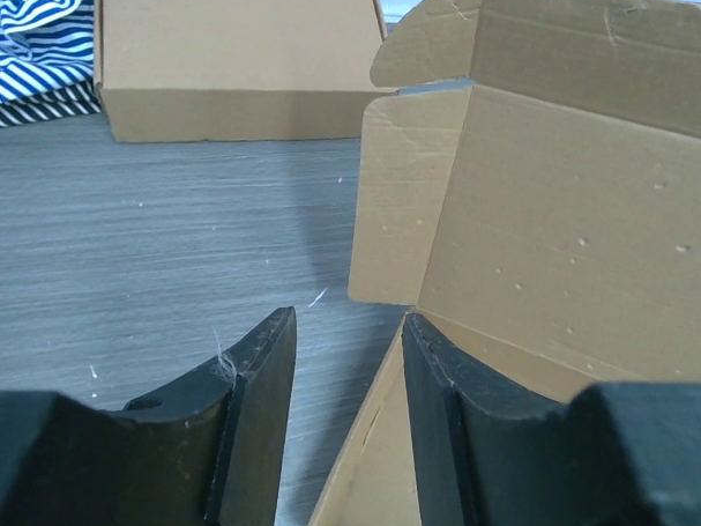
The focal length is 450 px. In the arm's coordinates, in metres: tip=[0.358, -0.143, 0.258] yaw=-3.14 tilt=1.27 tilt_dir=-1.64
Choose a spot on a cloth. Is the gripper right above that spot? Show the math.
Cloth: pixel (36, 24)
Spot straight below the gripper: (276, 390)
Offset right in the image ≈ -0.213 m
Offset up in the image ≈ 0.260 m
Image right, in the arm's axes = (cos(yaw), sin(yaw)) = (cos(-3.14), sin(-3.14)) = (-1.000, -0.002)
Image up, in the arm's axes = (-sin(yaw), cos(yaw)) = (0.002, -1.000)
Move = offset right × image right + offset up × image up = -0.213 × (-1.000, -0.002) + 0.260 × (0.002, -1.000) = (0.214, -0.260) m
Target = tip + move = (0.358, -0.143) + (0.214, -0.260) = (0.572, -0.403) m
Distance to move = √(0.214² + (-0.260)²) = 0.337 m
Lined up (within 0.02 m)? 0.337 ≥ 0.02, so no
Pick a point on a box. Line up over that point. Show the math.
Box: pixel (201, 61)
Spot straight below the gripper: (276, 390)
Offset right in the image ≈ -0.089 m
Offset up in the image ≈ 0.261 m
Image right, in the arm's axes = (cos(yaw), sin(yaw)) = (cos(-3.14), sin(-3.14)) = (-1.000, -0.002)
Image up, in the arm's axes = (-sin(yaw), cos(yaw)) = (0.002, -1.000)
Move = offset right × image right + offset up × image up = -0.089 × (-1.000, -0.002) + 0.261 × (0.002, -1.000) = (0.090, -0.261) m
Target = tip + move = (0.358, -0.143) + (0.090, -0.261) = (0.448, -0.404) m
Distance to move = √(0.090² + (-0.261)²) = 0.276 m
Lined up to begin with (within 0.02 m)? 0.276 ≥ 0.02, so no
